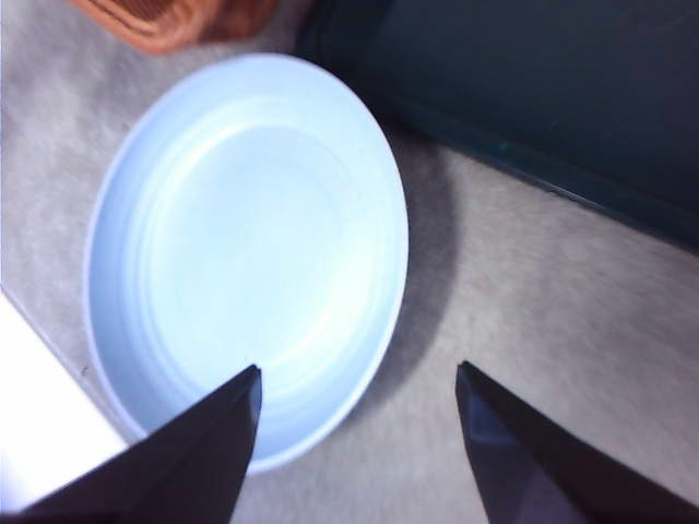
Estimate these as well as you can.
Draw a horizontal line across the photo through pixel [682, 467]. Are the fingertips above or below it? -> above
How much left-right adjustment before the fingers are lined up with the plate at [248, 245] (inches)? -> left: 2.4 inches
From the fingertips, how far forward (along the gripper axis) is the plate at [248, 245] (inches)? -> 5.8 inches
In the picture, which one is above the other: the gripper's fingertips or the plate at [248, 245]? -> the plate at [248, 245]
